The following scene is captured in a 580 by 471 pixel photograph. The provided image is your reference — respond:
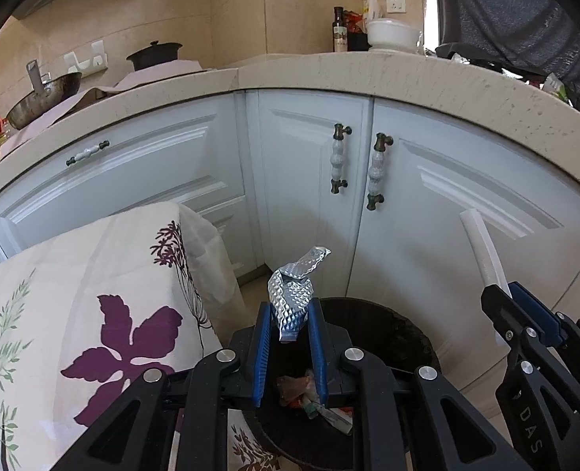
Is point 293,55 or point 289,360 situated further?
point 293,55

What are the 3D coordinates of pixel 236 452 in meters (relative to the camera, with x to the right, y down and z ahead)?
(-0.043, 0.170, 0.130)

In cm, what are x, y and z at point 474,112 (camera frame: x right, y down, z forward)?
(17.9, -12.4, 16.2)

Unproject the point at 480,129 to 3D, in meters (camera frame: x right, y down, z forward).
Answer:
(0.202, -0.117, 0.180)

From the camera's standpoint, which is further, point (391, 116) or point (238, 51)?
point (238, 51)

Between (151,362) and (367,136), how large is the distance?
36.4 cm

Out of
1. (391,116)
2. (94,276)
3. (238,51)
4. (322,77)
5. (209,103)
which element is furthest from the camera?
(238,51)

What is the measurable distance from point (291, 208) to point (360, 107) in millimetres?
327

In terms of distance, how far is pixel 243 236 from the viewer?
81.0cm

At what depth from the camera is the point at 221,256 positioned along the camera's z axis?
436 mm

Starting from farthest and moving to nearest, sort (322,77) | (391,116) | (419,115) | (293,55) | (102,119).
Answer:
(293,55) → (102,119) → (322,77) → (391,116) → (419,115)

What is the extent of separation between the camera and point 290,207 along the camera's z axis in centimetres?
59.7

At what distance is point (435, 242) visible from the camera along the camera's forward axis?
11.58 inches

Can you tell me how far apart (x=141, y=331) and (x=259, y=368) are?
4.68 inches

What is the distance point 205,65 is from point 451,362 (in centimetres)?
133.1

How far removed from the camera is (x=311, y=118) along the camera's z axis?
405 millimetres

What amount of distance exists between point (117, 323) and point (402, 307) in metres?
0.420

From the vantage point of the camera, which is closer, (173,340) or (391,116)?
(173,340)

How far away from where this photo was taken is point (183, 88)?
44.7 cm

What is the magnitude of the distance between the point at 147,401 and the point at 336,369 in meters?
0.061

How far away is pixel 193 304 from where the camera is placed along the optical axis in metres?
0.221

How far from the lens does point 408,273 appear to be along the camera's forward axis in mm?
355

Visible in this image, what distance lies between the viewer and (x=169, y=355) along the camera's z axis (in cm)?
12.8
